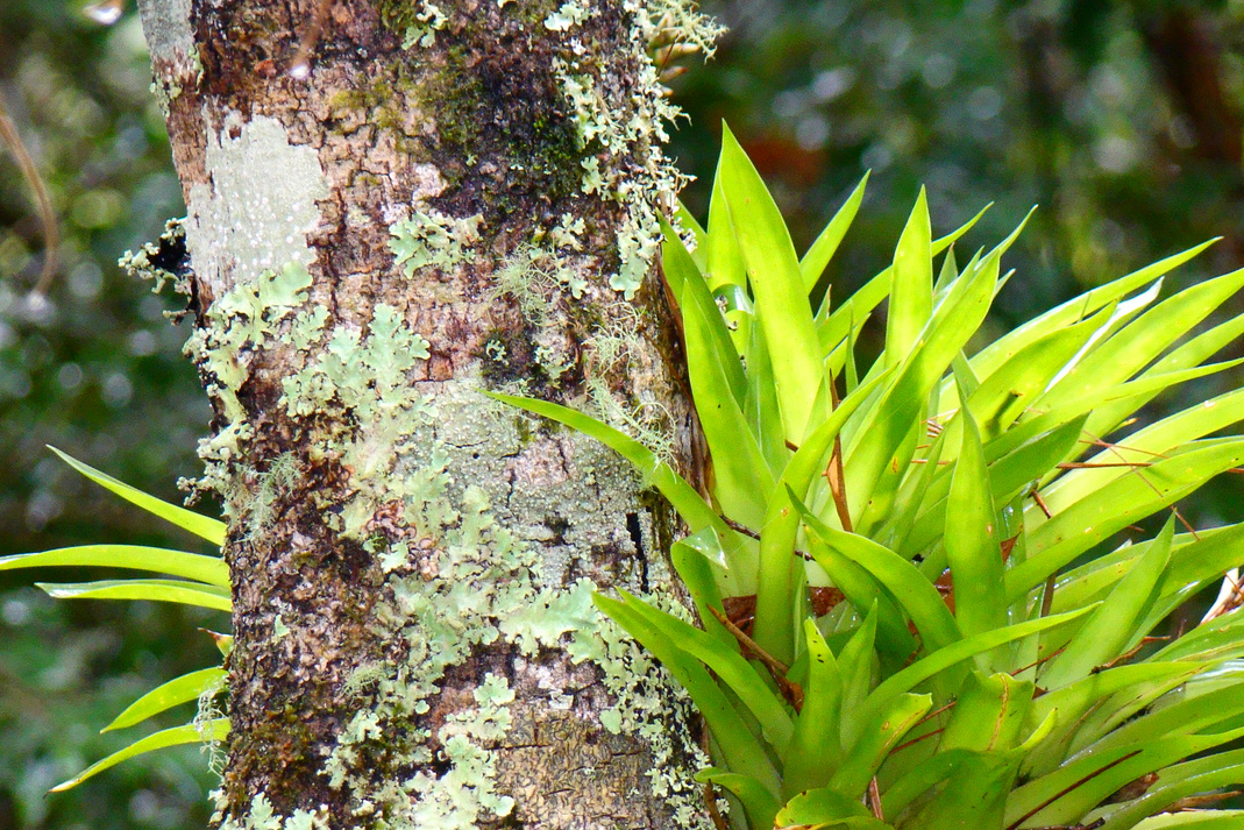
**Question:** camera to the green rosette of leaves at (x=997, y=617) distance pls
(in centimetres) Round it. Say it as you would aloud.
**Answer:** sixty-nine centimetres

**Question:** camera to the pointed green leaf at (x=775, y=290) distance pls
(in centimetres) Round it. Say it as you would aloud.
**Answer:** seventy-six centimetres

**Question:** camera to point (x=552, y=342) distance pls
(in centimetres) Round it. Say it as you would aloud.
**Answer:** seventy centimetres

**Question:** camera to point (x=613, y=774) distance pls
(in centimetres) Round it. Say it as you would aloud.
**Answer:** sixty-eight centimetres

